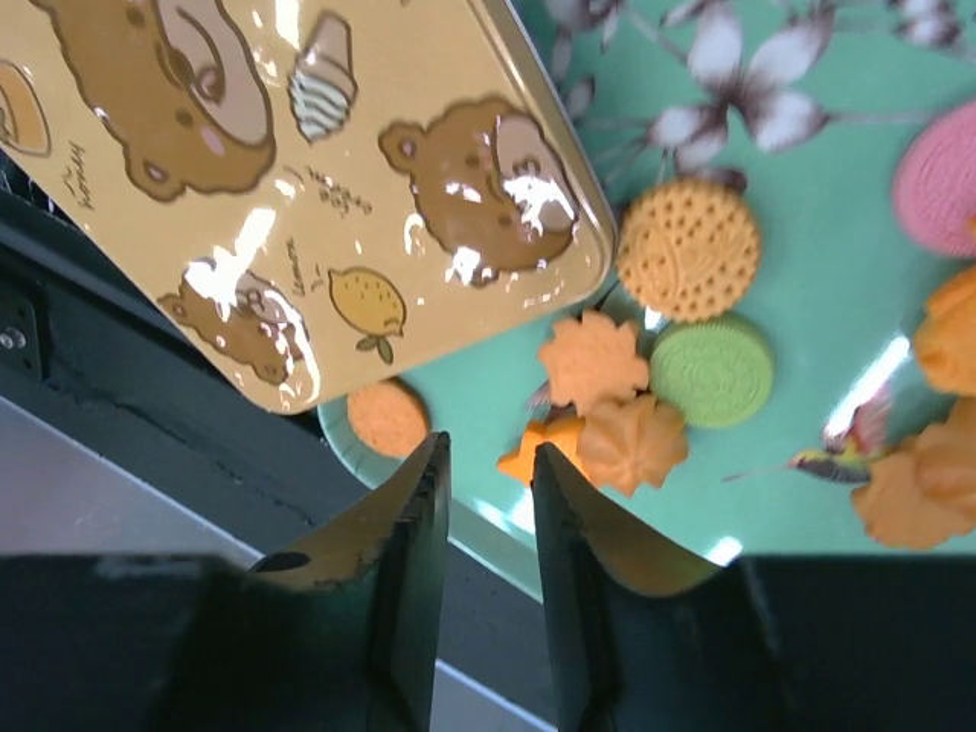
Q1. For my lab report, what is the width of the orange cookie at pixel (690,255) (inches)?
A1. I'd say 1.8 in.

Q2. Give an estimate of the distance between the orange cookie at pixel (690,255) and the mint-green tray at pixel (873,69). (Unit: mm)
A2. My estimate is 70 mm.

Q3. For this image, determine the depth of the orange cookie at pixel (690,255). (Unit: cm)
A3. Around 19.7 cm.

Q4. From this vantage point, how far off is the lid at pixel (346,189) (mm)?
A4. I'd estimate 198 mm.

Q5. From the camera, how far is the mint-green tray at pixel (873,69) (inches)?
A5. 6.6 in.

